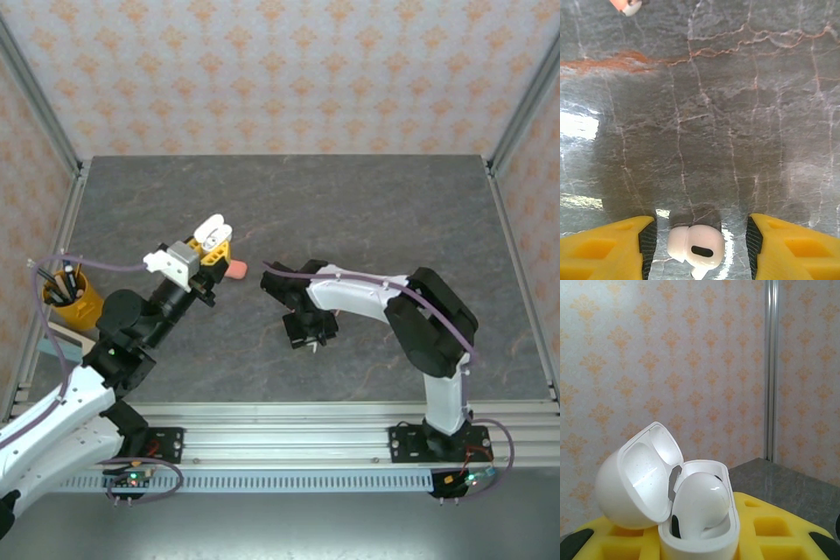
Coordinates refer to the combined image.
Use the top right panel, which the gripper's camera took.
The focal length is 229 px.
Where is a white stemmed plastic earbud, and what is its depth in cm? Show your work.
Position in the image: (694, 248)
Endpoints: (678, 227), (717, 265)
Span in pixels = sqrt((717 - 678)^2 + (265 - 227)^2) = 54 px
Actual span: about 2.0 cm
Distance = focal length * actual span / span in pixels = 229 * 2.0 / 54 = 8.5 cm
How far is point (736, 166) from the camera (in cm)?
8.1
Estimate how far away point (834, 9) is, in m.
0.060
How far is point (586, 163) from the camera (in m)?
0.076
